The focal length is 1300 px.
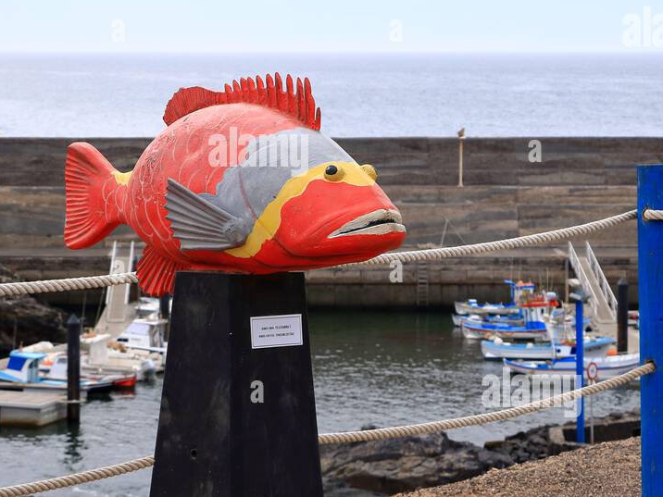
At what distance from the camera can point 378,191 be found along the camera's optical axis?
364cm

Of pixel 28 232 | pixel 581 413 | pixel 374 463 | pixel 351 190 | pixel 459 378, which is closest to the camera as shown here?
pixel 351 190

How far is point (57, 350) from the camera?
85.1 ft

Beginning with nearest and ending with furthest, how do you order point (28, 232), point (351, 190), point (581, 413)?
1. point (351, 190)
2. point (581, 413)
3. point (28, 232)

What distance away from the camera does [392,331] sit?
30355 millimetres

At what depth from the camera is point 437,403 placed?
23.1 metres

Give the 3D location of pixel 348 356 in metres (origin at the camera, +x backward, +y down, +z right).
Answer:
(-27.21, 2.24, 0.35)

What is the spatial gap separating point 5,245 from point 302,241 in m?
31.5

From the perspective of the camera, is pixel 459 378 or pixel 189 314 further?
pixel 459 378

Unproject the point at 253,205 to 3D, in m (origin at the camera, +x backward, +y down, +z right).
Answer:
(-3.62, -0.12, -0.22)

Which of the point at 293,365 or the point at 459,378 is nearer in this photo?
the point at 293,365

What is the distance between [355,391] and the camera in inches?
936

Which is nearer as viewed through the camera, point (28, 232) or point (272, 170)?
point (272, 170)

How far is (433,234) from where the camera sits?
111ft

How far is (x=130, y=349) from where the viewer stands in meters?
26.1

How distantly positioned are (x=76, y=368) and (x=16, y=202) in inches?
524

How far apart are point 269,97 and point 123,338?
23.6 m

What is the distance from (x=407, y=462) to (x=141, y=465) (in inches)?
430

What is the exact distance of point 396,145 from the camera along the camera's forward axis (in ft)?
125

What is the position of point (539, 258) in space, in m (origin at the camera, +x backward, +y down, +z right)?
(-34.11, 0.25, 5.37)

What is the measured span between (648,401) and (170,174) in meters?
2.05

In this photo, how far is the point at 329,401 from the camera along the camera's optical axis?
903 inches

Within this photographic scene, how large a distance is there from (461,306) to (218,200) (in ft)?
89.9
